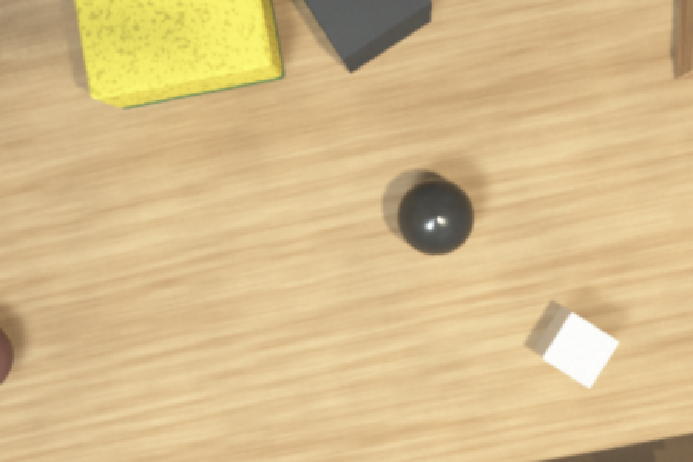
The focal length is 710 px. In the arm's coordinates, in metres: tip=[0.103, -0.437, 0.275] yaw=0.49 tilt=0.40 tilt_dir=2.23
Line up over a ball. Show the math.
Ball: pixel (436, 217)
Where the gripper would land: (414, 260)
Offset right in the picture ≈ 0.013 m
Offset up in the picture ≈ 0.024 m
Picture right, in the arm's axes = (cos(yaw), sin(yaw)) = (cos(0.49), sin(0.49)) = (0.882, 0.471)
Picture up, in the arm's axes = (-sin(yaw), cos(yaw)) = (-0.471, 0.882)
Move = offset right × picture right + offset up × picture up = 0.013 × (0.882, 0.471) + 0.024 × (-0.471, 0.882) = (0.000, 0.027) m
Goal = tip + move = (0.103, -0.437) + (0.000, 0.027) = (0.103, -0.410) m
Distance to move = √(0.000² + 0.027²) = 0.027 m
Lined up before the move (within 0.02 m)? 0.027 ≥ 0.02, so no
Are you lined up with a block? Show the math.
Block: pixel (576, 346)
Where the gripper would land: (414, 260)
Offset right in the picture ≈ 0.083 m
Offset up in the picture ≈ -0.049 m
Picture right, in the arm's axes = (cos(yaw), sin(yaw)) = (cos(0.49), sin(0.49)) = (0.882, 0.471)
Picture up, in the arm's axes = (-sin(yaw), cos(yaw)) = (-0.471, 0.882)
Move = offset right × picture right + offset up × picture up = 0.083 × (0.882, 0.471) + (-0.049) × (-0.471, 0.882) = (0.096, -0.004) m
Goal = tip + move = (0.103, -0.437) + (0.096, -0.004) = (0.199, -0.441) m
Distance to move = √(0.096² + (-0.004)²) = 0.096 m
Lined up (within 0.02 m)? 0.096 ≥ 0.02, so no
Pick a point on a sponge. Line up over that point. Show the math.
Sponge: pixel (178, 30)
Where the gripper would land: (414, 260)
Offset right in the picture ≈ -0.120 m
Offset up in the picture ≈ 0.133 m
Picture right, in the arm's axes = (cos(yaw), sin(yaw)) = (cos(0.49), sin(0.49)) = (0.882, 0.471)
Picture up, in the arm's axes = (-sin(yaw), cos(yaw)) = (-0.471, 0.882)
Move = offset right × picture right + offset up × picture up = -0.120 × (0.882, 0.471) + 0.133 × (-0.471, 0.882) = (-0.168, 0.061) m
Goal = tip + move = (0.103, -0.437) + (-0.168, 0.061) = (-0.065, -0.376) m
Distance to move = √((-0.168)² + 0.061²) = 0.179 m
Lined up before the move (within 0.02 m)? 0.179 ≥ 0.02, so no
